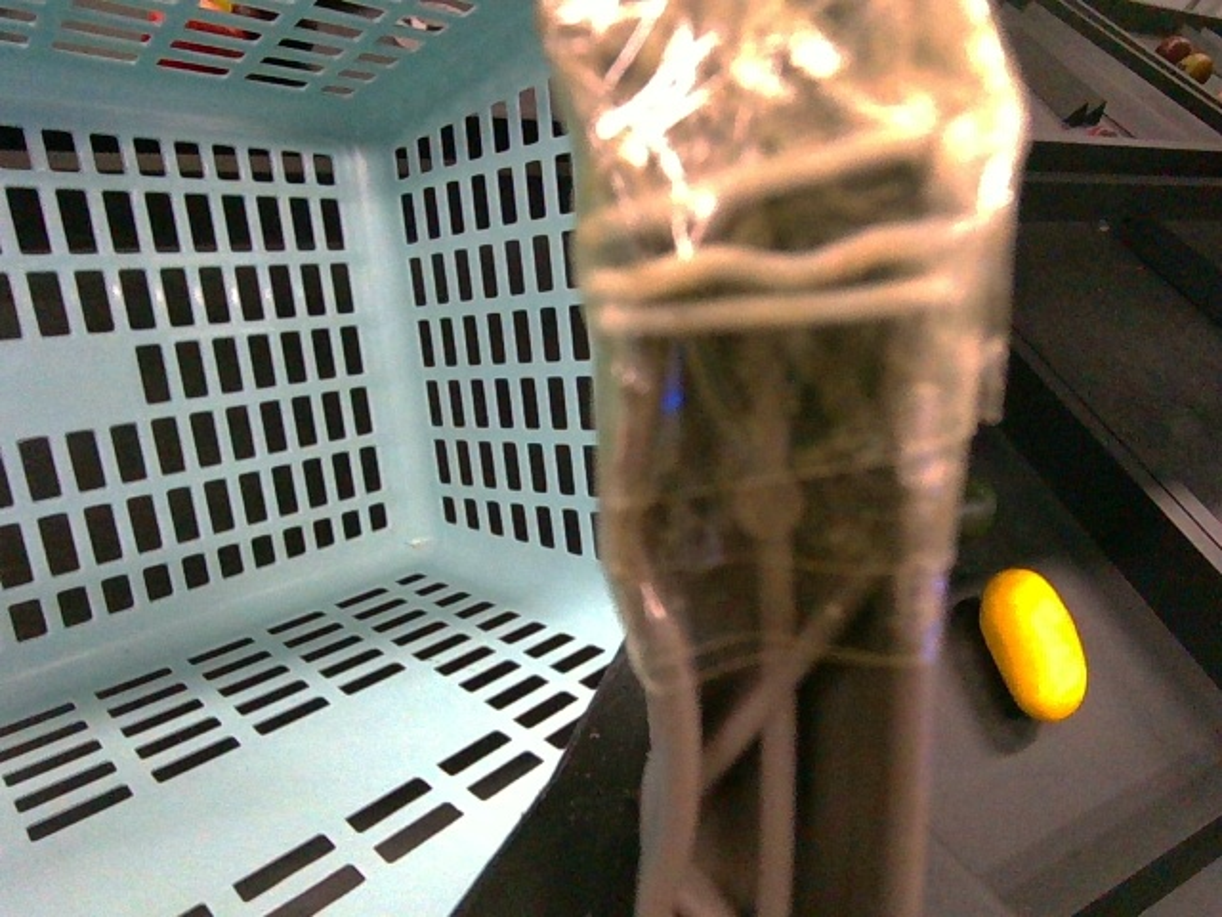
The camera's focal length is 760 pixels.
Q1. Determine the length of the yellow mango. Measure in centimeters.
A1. 12.8

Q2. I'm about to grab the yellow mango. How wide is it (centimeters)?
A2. 7.3

